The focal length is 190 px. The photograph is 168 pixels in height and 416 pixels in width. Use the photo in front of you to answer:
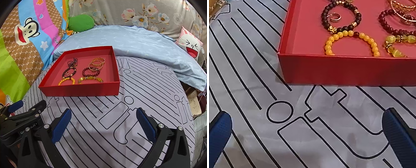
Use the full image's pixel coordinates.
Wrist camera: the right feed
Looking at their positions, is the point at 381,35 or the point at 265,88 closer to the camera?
the point at 265,88

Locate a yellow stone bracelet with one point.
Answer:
[412,44]

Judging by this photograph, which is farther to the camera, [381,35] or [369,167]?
[381,35]

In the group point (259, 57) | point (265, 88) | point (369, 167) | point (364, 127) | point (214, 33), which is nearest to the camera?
point (369, 167)

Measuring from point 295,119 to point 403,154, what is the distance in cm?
11.9

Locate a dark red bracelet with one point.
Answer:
[399,24]

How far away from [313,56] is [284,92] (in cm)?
6.0

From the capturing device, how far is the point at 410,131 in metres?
0.083

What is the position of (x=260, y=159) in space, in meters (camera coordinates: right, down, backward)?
(-0.046, 0.071, -0.164)

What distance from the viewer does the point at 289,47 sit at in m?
0.205

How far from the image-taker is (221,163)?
0.523 ft

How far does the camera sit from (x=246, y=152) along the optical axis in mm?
167

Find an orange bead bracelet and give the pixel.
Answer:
(351,43)

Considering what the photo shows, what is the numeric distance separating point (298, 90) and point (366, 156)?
95 mm

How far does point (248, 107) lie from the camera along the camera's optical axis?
19.2 centimetres

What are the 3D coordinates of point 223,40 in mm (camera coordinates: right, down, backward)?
(-123, -57, -241)

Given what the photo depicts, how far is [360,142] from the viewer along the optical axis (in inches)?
6.74

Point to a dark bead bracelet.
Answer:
[339, 17]

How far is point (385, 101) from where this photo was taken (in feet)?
0.626

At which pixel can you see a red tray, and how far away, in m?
(377, 69), 0.172 m

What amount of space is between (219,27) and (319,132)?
8.21 inches

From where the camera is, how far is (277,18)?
264mm
